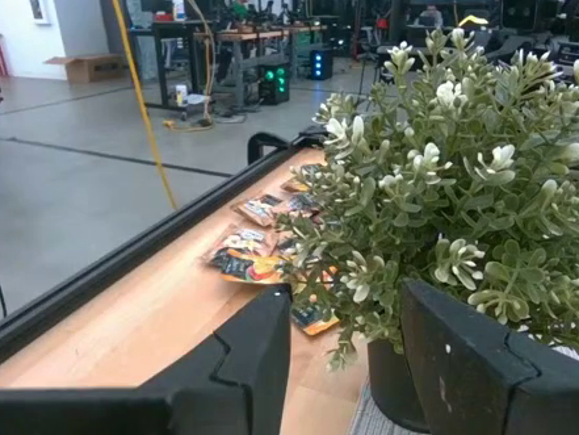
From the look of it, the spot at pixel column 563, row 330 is 0.176 meters from the camera.
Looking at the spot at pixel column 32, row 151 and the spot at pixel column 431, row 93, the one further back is the spot at pixel column 32, row 151.
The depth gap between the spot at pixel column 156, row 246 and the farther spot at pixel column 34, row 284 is 1.343 meters.
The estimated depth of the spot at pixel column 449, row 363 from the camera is 0.074 meters.
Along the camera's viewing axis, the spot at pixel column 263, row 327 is 0.076 meters out.
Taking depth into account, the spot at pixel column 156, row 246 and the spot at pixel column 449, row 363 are 0.435 meters apart.
